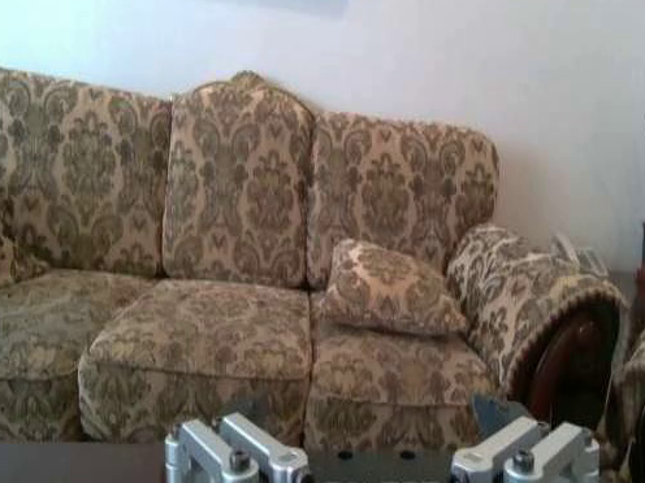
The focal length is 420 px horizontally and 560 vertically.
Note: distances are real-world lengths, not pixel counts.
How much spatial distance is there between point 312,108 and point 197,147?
0.534 metres

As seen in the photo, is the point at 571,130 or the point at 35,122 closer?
the point at 35,122

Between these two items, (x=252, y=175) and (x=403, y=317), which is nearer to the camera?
(x=403, y=317)

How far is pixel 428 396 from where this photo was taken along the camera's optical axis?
1043 millimetres

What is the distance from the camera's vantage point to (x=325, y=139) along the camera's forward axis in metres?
1.618

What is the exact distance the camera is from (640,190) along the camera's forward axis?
1.971m

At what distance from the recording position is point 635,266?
200.1 centimetres

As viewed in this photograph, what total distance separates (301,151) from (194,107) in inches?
16.10

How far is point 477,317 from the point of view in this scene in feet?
4.198

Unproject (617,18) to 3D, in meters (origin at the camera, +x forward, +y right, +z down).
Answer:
(1.872, 1.346, -0.764)

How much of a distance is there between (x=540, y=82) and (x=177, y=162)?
62.68 inches

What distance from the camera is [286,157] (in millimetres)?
1602

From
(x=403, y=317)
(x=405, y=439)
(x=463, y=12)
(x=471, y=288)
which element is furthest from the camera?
(x=463, y=12)

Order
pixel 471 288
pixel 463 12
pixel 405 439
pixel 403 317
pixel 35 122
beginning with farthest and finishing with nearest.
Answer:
pixel 463 12, pixel 35 122, pixel 471 288, pixel 403 317, pixel 405 439

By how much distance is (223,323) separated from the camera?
116.6 centimetres

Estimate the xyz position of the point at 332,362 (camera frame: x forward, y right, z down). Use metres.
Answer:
(1.092, 0.027, 0.237)

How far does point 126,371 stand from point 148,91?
3.673 ft

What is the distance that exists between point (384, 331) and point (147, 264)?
2.938ft

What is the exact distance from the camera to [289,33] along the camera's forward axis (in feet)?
6.008

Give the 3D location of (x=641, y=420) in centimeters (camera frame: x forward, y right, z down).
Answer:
(99.6, 80.2, 33.7)

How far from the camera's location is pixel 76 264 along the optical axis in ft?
5.036

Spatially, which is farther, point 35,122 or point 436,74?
point 436,74

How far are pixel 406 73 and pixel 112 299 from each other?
1.344 metres
